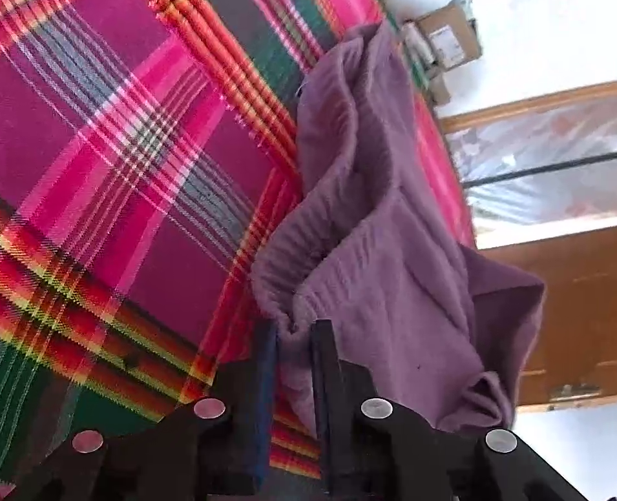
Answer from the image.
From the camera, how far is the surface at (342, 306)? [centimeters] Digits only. 18.2
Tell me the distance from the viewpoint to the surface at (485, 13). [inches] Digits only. 42.5
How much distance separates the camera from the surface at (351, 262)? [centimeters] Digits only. 18.1
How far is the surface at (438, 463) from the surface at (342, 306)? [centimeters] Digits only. 11.6
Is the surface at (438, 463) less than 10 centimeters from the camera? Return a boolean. True
